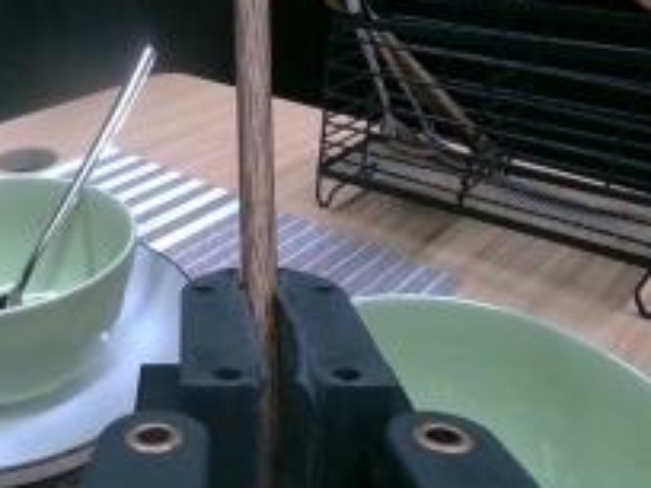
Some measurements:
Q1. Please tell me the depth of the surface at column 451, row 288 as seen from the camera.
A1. ~42.8 centimeters

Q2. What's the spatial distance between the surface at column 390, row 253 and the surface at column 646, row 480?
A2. ~24.4 centimeters

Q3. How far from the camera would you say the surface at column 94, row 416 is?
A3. ~29.0 centimeters

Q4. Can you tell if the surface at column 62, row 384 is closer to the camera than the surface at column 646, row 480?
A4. nope

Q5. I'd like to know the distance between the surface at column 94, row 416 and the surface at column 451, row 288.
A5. ~22.7 centimeters

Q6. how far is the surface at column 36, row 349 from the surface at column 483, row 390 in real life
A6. ~16.7 centimeters

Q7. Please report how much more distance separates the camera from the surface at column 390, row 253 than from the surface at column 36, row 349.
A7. ~20.6 centimeters

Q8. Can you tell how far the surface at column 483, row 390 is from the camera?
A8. ~26.0 centimeters

